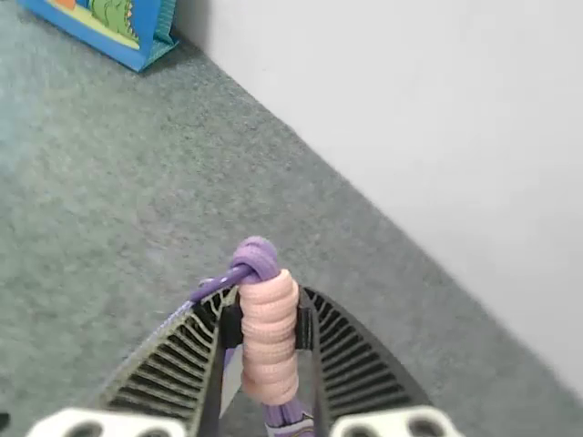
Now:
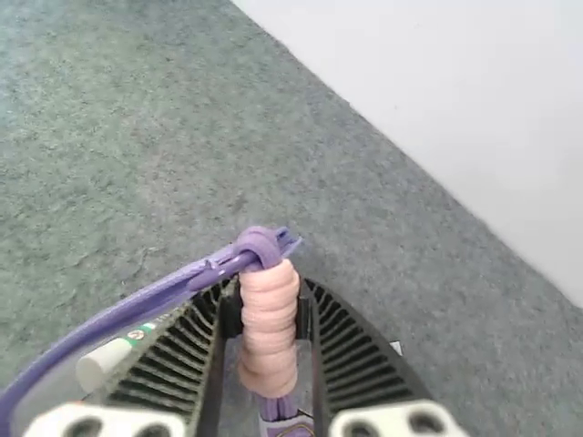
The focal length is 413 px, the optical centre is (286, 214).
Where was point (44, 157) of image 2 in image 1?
[66, 221]
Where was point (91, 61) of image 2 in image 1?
[118, 137]
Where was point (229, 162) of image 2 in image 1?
[238, 232]
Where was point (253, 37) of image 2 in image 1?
[265, 122]
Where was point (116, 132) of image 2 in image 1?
[135, 200]
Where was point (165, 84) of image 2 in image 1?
[183, 159]
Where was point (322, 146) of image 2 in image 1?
[325, 220]
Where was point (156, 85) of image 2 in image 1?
[175, 160]
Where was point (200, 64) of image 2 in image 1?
[216, 143]
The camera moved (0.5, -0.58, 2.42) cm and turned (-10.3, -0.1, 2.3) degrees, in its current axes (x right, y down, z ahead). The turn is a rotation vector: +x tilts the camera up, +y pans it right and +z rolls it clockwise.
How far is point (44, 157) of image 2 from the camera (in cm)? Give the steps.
In image 1: (66, 221)
Lens distortion: small
With the camera's turn undone = (66, 221) rotated by (10.3, 0.1, -2.3) degrees = (63, 155)
Shift in x = 63 - 44 = 19 px
Pixels from centre = 63 - 286 = -223 px
Depth = (focal length · move right - pixels from centre · move ahead) / shift = (413 · 0.5 - (-223) · 2.42) / 19 = (206.5 - (-539.66)) / 19 = 746.16 / 19 = 39.3 cm
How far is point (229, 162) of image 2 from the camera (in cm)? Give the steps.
In image 1: (238, 232)
Lens distortion: small
With the camera's turn undone = (238, 232) rotated by (10.3, 0.1, -2.3) degrees = (238, 159)
Shift in x = 238 - 229 = 9 px, too small to triangulate
Estimated depth ≈ 43.9 cm
